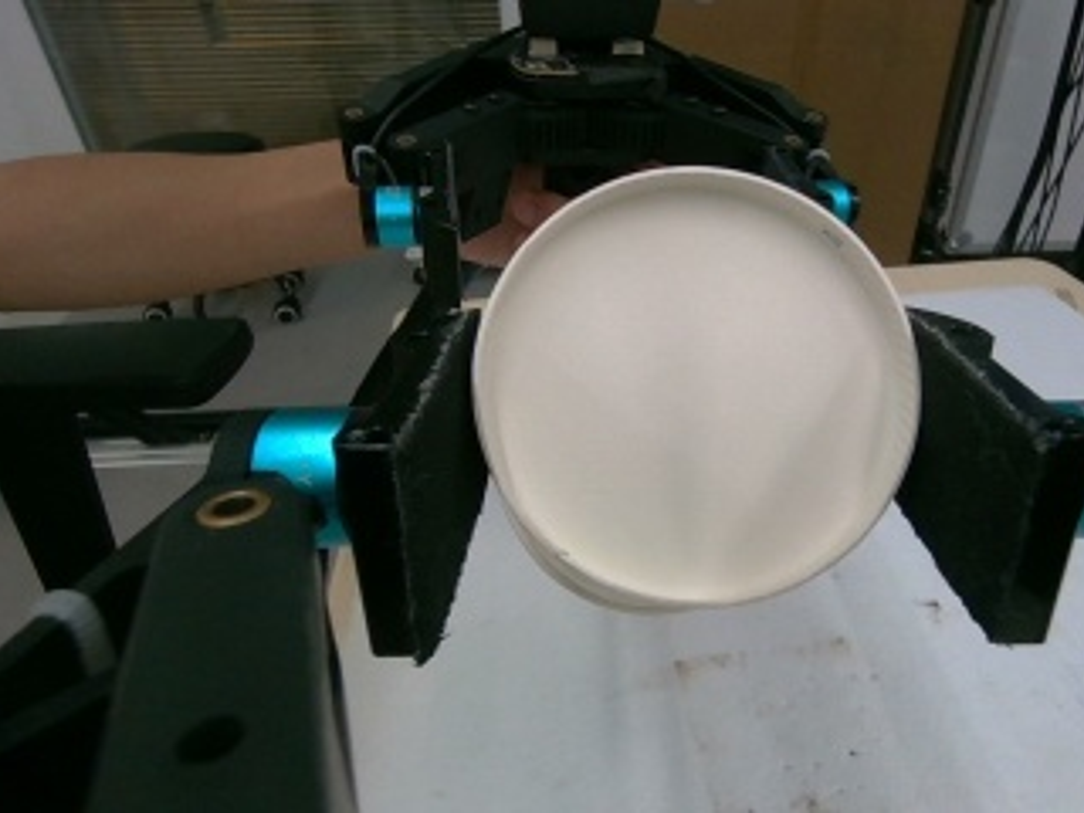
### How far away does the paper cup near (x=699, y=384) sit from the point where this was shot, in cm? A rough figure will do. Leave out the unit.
10

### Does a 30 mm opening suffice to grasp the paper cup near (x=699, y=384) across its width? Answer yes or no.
no

